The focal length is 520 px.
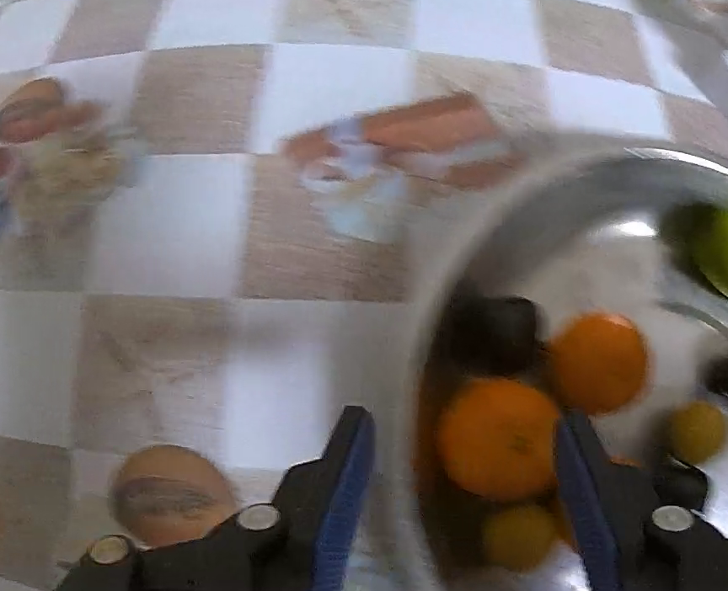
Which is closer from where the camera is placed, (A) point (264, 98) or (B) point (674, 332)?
(B) point (674, 332)

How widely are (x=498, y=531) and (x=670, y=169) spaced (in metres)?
0.158

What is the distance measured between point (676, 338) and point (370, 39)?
7.75 inches

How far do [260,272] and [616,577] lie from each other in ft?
0.531

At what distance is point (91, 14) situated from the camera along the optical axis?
0.771 feet

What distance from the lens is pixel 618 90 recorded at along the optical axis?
0.226 meters

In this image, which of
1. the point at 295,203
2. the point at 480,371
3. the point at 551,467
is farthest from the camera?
the point at 295,203

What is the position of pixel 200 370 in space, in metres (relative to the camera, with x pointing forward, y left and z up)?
(0.185, 0.062, -0.028)

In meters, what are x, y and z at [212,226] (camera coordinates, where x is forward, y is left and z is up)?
(0.201, 0.061, 0.027)

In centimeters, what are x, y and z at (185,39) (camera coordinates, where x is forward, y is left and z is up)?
(22.7, 9.5, 12.5)

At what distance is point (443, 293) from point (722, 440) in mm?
123

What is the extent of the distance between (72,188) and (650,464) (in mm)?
273

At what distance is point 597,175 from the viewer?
0.181 m

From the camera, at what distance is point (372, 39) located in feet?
0.747

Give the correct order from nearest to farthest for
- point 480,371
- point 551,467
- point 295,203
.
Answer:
point 551,467 → point 480,371 → point 295,203

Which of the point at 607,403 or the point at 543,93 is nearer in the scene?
the point at 607,403

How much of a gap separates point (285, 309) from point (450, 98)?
119 millimetres

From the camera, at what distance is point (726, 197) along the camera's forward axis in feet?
0.605

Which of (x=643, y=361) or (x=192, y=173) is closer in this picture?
(x=643, y=361)

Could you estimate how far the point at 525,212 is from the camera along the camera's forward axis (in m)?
0.177

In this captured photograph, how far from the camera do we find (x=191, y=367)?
0.185m

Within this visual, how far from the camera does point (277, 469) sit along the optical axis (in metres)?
0.175

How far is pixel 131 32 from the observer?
230mm
